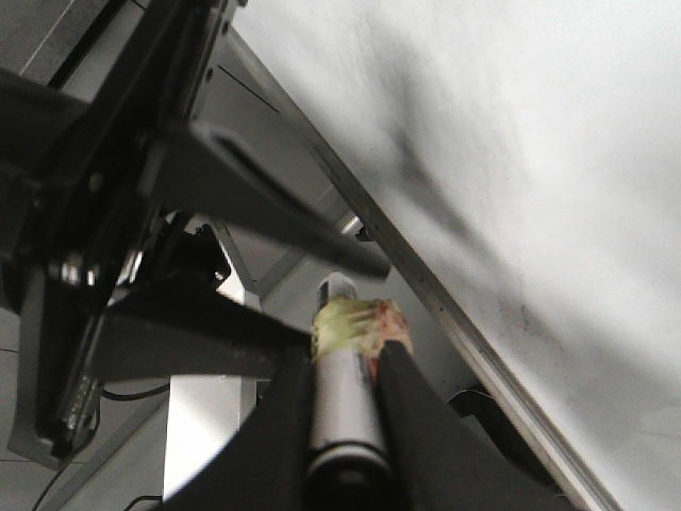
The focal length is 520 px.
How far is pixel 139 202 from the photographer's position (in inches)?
6.27

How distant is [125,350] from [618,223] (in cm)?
15.6

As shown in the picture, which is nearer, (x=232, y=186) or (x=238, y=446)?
(x=238, y=446)

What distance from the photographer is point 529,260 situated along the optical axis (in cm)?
19.1

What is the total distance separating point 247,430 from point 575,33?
13.0 cm

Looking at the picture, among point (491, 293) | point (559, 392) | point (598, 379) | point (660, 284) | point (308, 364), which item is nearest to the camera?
point (308, 364)

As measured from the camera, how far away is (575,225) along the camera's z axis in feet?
0.54

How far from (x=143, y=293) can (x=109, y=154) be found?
0.05 metres

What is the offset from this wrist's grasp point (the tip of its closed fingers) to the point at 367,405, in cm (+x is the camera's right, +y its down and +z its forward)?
(0.3, -0.4, -2.6)

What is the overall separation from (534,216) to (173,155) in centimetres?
12.0

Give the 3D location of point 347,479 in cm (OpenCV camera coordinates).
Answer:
(0.0, 3.4, 7.7)

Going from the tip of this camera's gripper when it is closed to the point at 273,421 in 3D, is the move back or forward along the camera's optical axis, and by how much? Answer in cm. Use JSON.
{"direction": "back", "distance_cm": 3.5}

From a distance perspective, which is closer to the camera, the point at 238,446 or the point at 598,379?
the point at 238,446

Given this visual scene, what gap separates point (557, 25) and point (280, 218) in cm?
9.5

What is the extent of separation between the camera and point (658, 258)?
0.14m

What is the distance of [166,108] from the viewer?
0.523ft

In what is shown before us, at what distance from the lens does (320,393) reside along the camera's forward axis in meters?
0.10

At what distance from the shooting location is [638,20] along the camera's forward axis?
0.12 meters

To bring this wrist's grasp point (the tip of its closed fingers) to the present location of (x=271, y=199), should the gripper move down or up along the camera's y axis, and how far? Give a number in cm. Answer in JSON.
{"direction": "up", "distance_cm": 4.5}

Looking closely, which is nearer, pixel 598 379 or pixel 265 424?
pixel 265 424

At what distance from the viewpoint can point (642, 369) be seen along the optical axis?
0.519 feet

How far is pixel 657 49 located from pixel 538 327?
0.354 ft

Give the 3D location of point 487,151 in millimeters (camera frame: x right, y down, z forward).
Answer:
(53, -34, 192)

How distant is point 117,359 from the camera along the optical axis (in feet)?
0.56

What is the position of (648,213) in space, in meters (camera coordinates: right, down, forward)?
(0.080, -0.008, 0.139)

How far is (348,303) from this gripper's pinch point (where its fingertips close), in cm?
2.0

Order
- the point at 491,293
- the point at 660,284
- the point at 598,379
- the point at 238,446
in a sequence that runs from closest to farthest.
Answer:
the point at 238,446 < the point at 660,284 < the point at 598,379 < the point at 491,293
